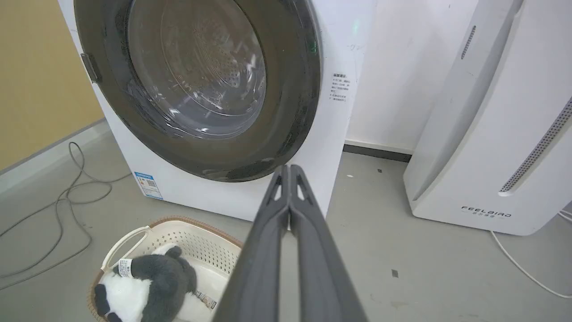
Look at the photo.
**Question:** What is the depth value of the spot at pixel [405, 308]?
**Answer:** about 52.9 centimetres

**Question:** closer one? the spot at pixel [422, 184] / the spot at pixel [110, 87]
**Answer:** the spot at pixel [110, 87]

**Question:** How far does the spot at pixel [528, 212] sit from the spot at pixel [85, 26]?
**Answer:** about 118.9 centimetres

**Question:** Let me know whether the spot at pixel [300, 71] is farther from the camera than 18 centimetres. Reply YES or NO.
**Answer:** YES

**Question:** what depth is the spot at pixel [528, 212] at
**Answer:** about 60.9 centimetres

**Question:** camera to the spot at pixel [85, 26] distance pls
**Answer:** about 39.8 centimetres

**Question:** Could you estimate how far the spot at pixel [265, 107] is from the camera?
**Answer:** about 40.1 centimetres

